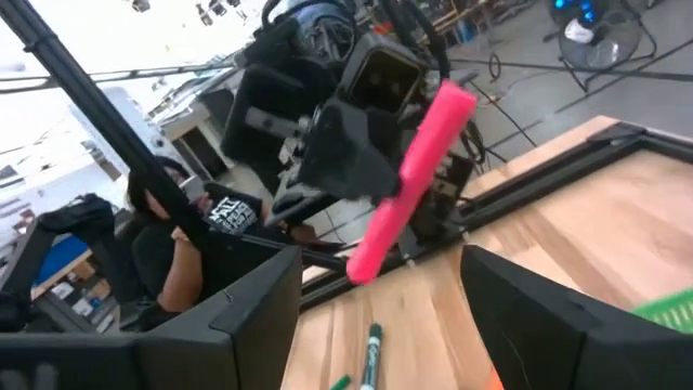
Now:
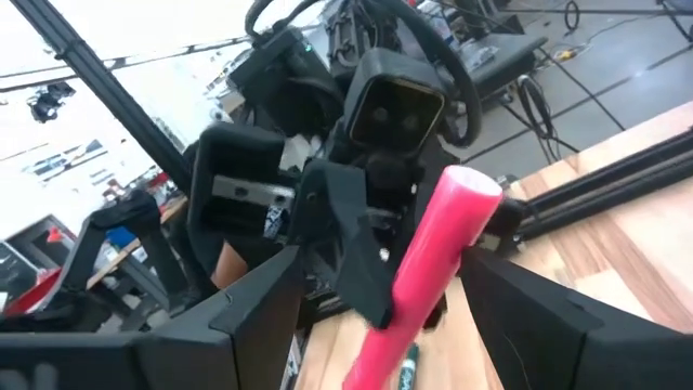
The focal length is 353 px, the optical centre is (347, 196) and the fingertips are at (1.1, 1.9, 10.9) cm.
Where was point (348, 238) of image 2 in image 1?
[360, 150]
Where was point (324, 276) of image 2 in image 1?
[334, 191]
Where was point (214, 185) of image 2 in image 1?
[247, 116]
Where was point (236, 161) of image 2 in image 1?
[268, 99]
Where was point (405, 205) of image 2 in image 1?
[390, 150]
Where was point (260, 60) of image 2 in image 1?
[270, 38]
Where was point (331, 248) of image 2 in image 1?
[340, 168]
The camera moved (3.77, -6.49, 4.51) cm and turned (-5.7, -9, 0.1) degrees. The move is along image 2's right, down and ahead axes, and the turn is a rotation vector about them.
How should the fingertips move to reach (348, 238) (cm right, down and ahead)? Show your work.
In image 1: (360, 150)
Lens distortion: small
With the camera's turn undone = (360, 150) rotated by (5.7, 9, -0.1) degrees = (417, 112)
Parallax in y = 112 − 238 = -126 px
Pixels from centre = 112 − 196 = -84 px
Depth = (focal length × move down − pixels from centre × move ahead) ÷ parallax = (353 × (-6.49) − (-84) × 4.51) ÷ (-126) = (-2290.97 − (-378.84)) ÷ (-126) = -1912.13 ÷ (-126) = 15.2 cm
Right of the camera = (x − centre x) × depth ÷ focal length = (348 − 347) × 15.2 ÷ 353 = 0.0 cm
Down from the camera = (y − centre y) × depth ÷ focal length = (238 − 196) × 15.2 ÷ 353 = 1.8 cm
From the fingertips = (right, down, depth) − fingertips = (0.0, 1.8, 15.2) − (1.1, 1.9, 10.9) = (-1.1, -0.1, 4.3) cm
Between the fingers? no
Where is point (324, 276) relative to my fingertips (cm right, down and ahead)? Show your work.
In image 1: (334, 191)
Lens distortion: small
With the camera's turn undone = (334, 191) rotated by (5.7, 9, -0.1) degrees = (390, 155)
Parallax in y = 155 − 276 = -121 px
Pixels from centre = 155 − 196 = -41 px
Depth = (focal length × move down − pixels from centre × move ahead) ÷ parallax = (353 × (-6.49) − (-41) × 4.51) ÷ (-121) = (-2290.97 − (-184.91)) ÷ (-121) = -2106.06 ÷ (-121) = 17.4 cm
Right of the camera = (x − centre x) × depth ÷ focal length = (324 − 347) × 17.4 ÷ 353 = -1.1 cm
Down from the camera = (y − centre y) × depth ÷ focal length = (276 − 196) × 17.4 ÷ 353 = 3.9 cm
From the fingertips = (right, down, depth) − fingertips = (-1.1, 3.9, 17.4) − (1.1, 1.9, 10.9) = (-2.2, 2.0, 6.5) cm
Between the fingers? no
